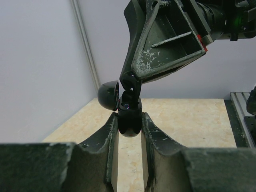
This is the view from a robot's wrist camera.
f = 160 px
How far is the black rounded charging case @ (x=130, y=119) from me, looking through this camera? -> About 123 mm.
Tell me if the black earbud @ (x=128, y=96) is farther away than pixel (x=154, y=119). Write 1 for yes and 0 for no. -> 0
What distance is pixel (x=23, y=81) from the camera at? -> About 590 mm.
Pixel (x=194, y=39) or pixel (x=36, y=45), farther from camera? -> Pixel (x=36, y=45).
I need the actual distance from the black rounded charging case @ (x=130, y=119) to pixel (x=154, y=119), not the on-screen one. -> About 535 mm.
Does the gap between the lens and pixel (x=211, y=44) exceed 2000 mm? Write 1 for yes and 0 for no. -> 0
Could you estimate how far pixel (x=235, y=102) is from the camera? -> About 649 mm.
